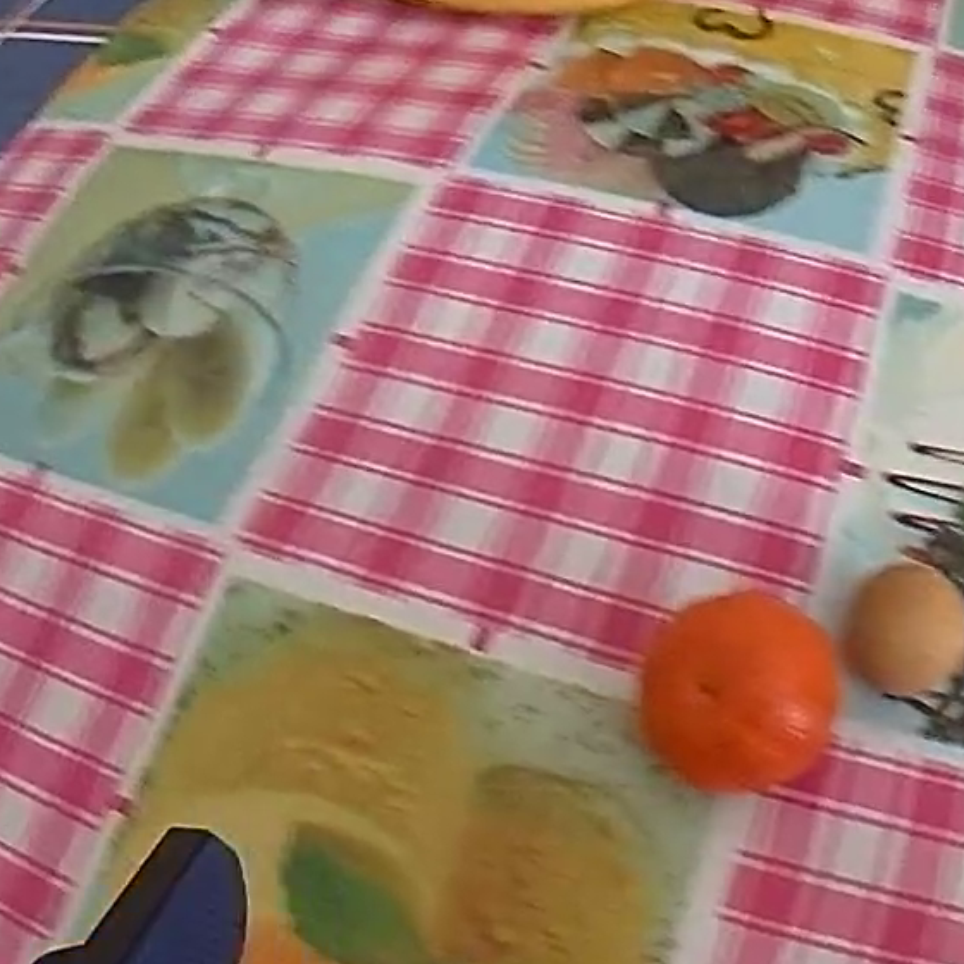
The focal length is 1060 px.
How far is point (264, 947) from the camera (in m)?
0.184
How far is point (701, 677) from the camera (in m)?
0.183
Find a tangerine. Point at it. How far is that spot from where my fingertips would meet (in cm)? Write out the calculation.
Where the fingertips would meet: at (628, 829), depth: about 13.1 cm
Tangerine: at (735, 694), depth: about 18.1 cm
Forward = object depth - fingertip depth = 18.1 - 13.1 = 5.0 cm
Right of the fingertips: about 1.8 cm
Down from the fingertips: about -1.1 cm
Total distance = sqrt(forward^2 + right^2 + down^2) = sqrt(5.0^2 + 1.8^2 + (-1.1)^2) = 5.4 cm
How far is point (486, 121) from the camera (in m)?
0.294
